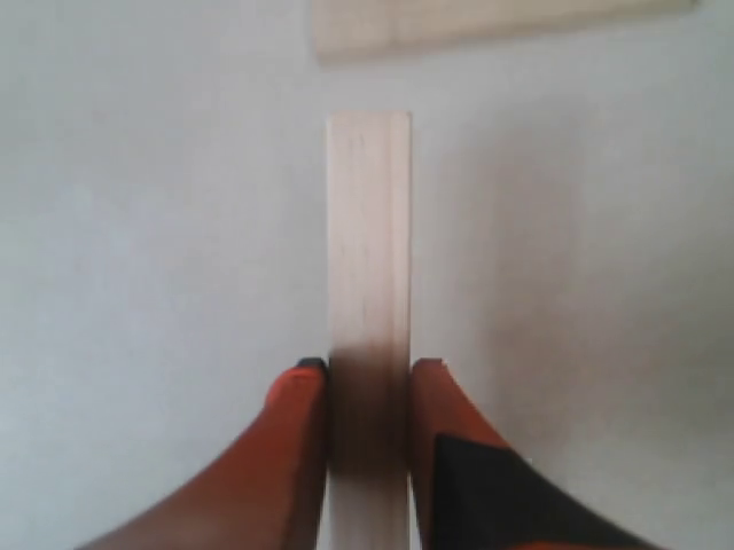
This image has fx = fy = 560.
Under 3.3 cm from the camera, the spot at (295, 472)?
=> No
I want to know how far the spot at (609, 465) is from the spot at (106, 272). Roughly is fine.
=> The distance is about 16 cm.
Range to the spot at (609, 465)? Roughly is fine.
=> Maybe 17 cm.
